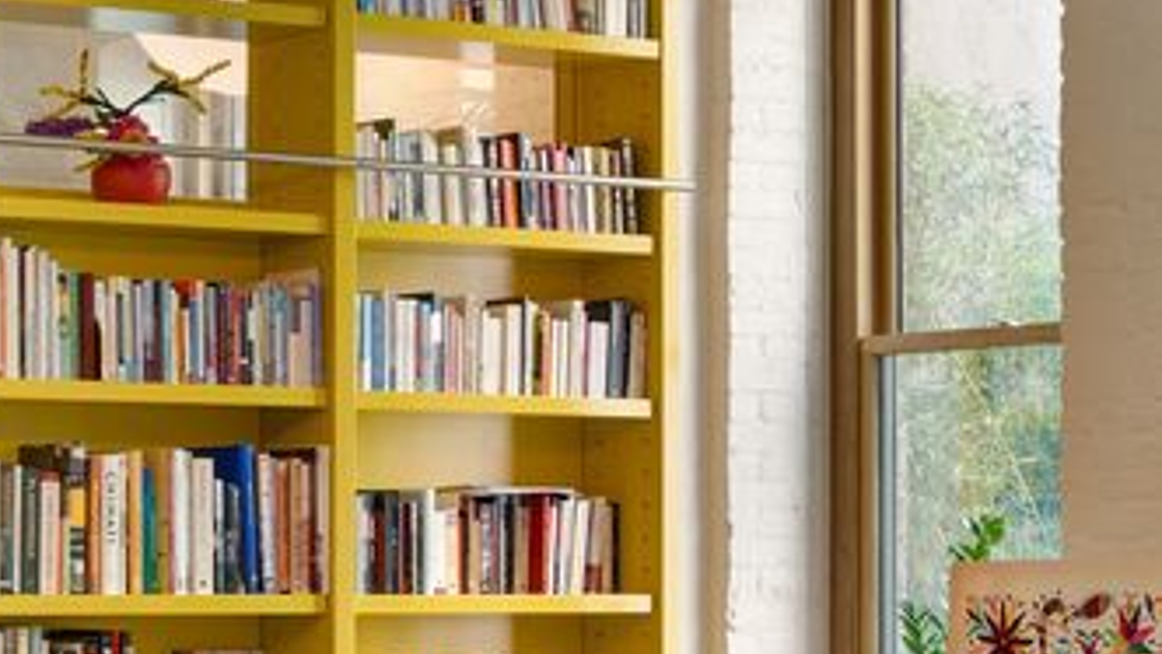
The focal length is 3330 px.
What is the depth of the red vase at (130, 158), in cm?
738.7
